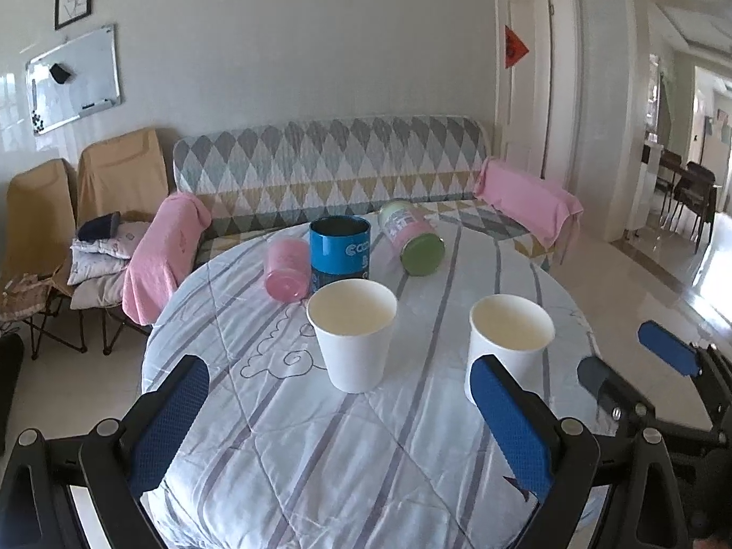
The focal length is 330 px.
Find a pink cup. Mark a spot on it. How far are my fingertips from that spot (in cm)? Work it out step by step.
Where the fingertips would meet: pixel (336, 350), depth ≈ 13.1 cm
Pink cup: pixel (286, 261), depth ≈ 38.6 cm
Forward = object depth − fingertip depth = 38.6 − 13.1 = 25.5 cm
Right of the fingertips ≈ -6.0 cm
Down from the fingertips ≈ -3.9 cm
Total distance = √(forward² + right² + down²) = √(25.5² + (-6.0)² + (-3.9)²) = 26.5 cm
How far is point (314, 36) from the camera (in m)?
1.274
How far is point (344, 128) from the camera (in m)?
1.413
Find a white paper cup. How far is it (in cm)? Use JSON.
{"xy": [351, 313], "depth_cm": 26.2}
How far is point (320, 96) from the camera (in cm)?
142.6
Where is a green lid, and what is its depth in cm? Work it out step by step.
Pixel: (422, 256)
Edge pixels: (403, 265), (444, 245)
Span in the image = √((444 − 403)² + (265 − 245)²) = 46 px
Actual span ≈ 6.2 cm
Depth = focal length × actual span ÷ span in the image = 330 × 6.2 ÷ 46 = 44.5 cm
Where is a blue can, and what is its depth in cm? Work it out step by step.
Pixel: (339, 242)
Edge pixels: (310, 254), (369, 252)
Span in the image = √((369 − 310)² + (254 − 252)²) = 59 px
Actual span ≈ 6.0 cm
Depth = focal length × actual span ÷ span in the image = 330 × 6.0 ÷ 59 = 33.6 cm
